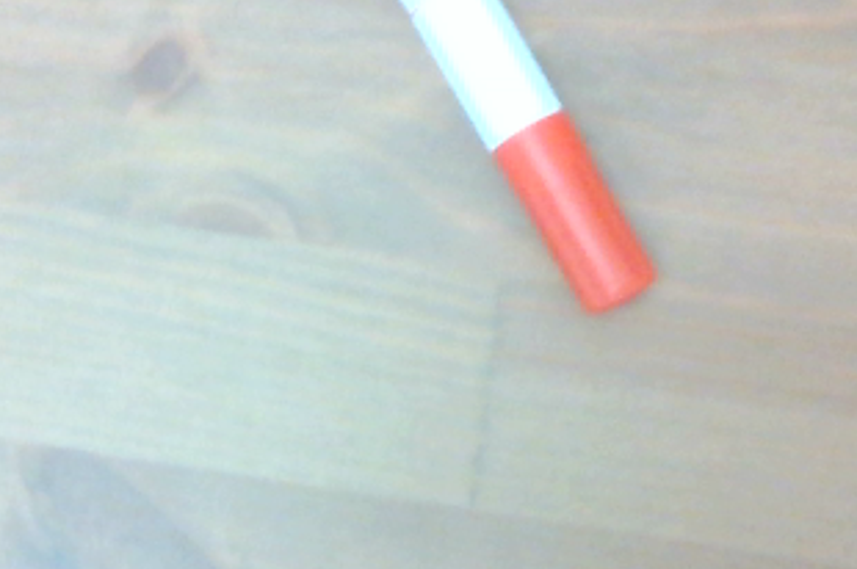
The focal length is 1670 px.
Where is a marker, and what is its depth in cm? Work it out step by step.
Pixel: (463, 29)
Opposite edges: (426, 45), (499, 1)
Size in pixels = √((499 − 426)² + (45 − 1)²) = 85 px
True size ≈ 1.5 cm
Depth = focal length × true size ÷ size in pixels = 1670 × 1.5 ÷ 85 = 29.5 cm
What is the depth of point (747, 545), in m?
0.311
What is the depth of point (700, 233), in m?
0.315
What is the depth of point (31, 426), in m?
0.318
